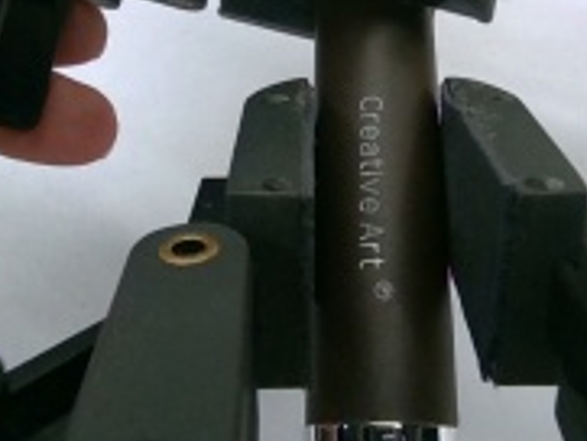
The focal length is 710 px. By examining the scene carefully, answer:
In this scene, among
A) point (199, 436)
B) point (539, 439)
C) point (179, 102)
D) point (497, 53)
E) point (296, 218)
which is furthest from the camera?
point (179, 102)

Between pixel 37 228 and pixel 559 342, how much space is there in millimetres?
201

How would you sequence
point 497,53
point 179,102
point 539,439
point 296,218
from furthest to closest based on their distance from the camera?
1. point 179,102
2. point 497,53
3. point 539,439
4. point 296,218

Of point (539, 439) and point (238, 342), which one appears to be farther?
point (539, 439)

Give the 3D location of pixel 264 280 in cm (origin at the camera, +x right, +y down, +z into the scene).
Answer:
(-0.3, 0.6, 7.9)

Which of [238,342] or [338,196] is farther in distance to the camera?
[338,196]

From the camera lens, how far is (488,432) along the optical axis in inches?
6.49

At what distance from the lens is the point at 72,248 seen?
23.2 cm

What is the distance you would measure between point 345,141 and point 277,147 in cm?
1.5

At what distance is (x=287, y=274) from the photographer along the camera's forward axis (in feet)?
0.257

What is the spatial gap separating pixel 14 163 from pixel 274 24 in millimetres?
165

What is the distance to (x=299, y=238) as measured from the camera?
7.6 centimetres

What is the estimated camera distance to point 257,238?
77 mm

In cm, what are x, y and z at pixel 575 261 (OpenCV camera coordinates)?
(3.1, 0.4, 7.6)

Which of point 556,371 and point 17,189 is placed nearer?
point 556,371

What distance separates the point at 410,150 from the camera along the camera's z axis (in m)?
0.095

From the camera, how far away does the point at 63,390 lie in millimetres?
70

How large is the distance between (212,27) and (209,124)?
0.061m

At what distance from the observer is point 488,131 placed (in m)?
0.087

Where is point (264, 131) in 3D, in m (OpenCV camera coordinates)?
(-0.004, -0.011, 0.089)

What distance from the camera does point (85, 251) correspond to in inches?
9.05

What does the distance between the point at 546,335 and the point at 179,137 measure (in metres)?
0.192

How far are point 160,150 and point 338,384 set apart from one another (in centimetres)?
18.2
